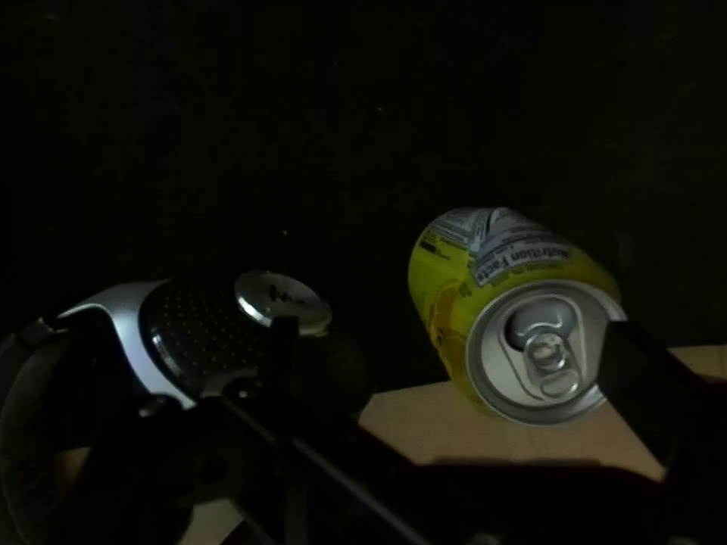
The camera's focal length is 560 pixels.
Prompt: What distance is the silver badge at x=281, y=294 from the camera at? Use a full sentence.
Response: Relative to the camera, the silver badge at x=281, y=294 sits at a depth of 248 millimetres.

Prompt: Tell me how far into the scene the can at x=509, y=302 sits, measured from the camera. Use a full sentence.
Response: Seen from the camera, the can at x=509, y=302 lies at a depth of 184 millimetres.

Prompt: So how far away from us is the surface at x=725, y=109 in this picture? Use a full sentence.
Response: The surface at x=725, y=109 has a depth from the camera of 289 millimetres.

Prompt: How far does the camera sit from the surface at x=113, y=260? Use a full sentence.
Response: The estimated depth of the surface at x=113, y=260 from the camera is 285 millimetres.

